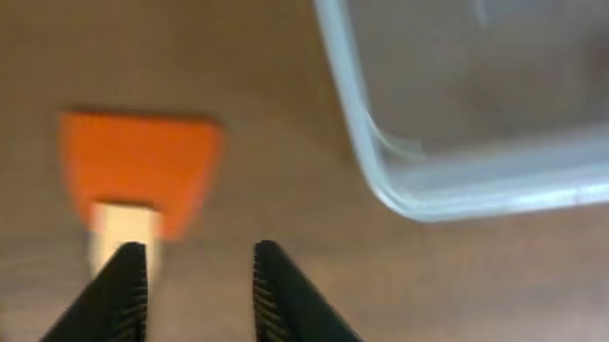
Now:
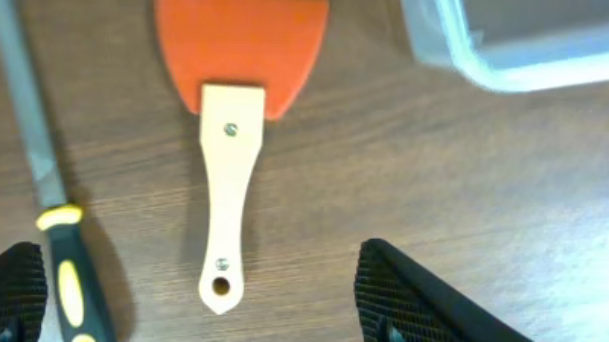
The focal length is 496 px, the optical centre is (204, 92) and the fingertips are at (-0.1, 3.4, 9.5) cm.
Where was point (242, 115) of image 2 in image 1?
[133, 235]
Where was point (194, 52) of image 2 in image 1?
[92, 172]
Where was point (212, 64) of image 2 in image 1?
[108, 184]
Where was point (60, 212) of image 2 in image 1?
out of view
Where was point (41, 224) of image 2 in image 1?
out of view
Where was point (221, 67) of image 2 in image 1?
[116, 188]
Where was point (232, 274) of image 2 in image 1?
out of view
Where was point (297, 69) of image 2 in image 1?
[183, 191]
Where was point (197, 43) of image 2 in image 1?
[95, 164]
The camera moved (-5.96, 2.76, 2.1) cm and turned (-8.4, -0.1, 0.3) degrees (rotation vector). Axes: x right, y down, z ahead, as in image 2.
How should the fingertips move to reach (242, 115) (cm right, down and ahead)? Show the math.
Match in image 1: (133, 235)
Lens distortion: small
Without the rotation = (133, 235) rotated by (8.4, 0.1, -0.3) degrees = (137, 159)
Shift in x = 137 - 242 = -105 px
Pixels from centre = 137 - 204 = -67 px
Depth = (focal length · move right - pixels from centre · move ahead) / shift = (496 · (-5.96) - (-67) · 2.1) / (-105) = (-2956.16 - (-140.7)) / (-105) = -2815.46 / (-105) = 26.8 cm
Right of the camera = (x - centre x) · depth / focal length = (242 - 204) · 26.8 / 496 = 2.1 cm
Down from the camera = (y - centre y) · depth / focal length = (115 - 92) · 26.8 / 496 = 1.2 cm
Offset = (right, down, depth) - fingertips = (2.1, 1.2, 26.8) - (-0.1, 3.4, 9.5) = (2.2, -2.2, 17.3) cm
Between the fingers? no
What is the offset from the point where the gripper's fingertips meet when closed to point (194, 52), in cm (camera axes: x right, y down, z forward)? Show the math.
Match in image 1: (92, 172)
Lens distortion: small
Without the rotation = (92, 172) rotated by (8.4, 0.1, -0.3) degrees = (95, 99)
Shift in x = 95 - 194 = -99 px
Pixels from centre = 95 - 204 = -109 px
Depth = (focal length · move right - pixels from centre · move ahead) / shift = (496 · (-5.96) - (-109) · 2.1) / (-99) = (-2956.16 - (-228.9)) / (-99) = -2727.26 / (-99) = 27.5 cm
Right of the camera = (x - centre x) · depth / focal length = (194 - 204) · 27.5 / 496 = -0.6 cm
Down from the camera = (y - centre y) · depth / focal length = (52 - 92) · 27.5 / 496 = -2.2 cm
Offset = (right, down, depth) - fingertips = (-0.6, -2.2, 27.5) - (-0.1, 3.4, 9.5) = (-0.5, -5.6, 18.0) cm
Between the fingers? no
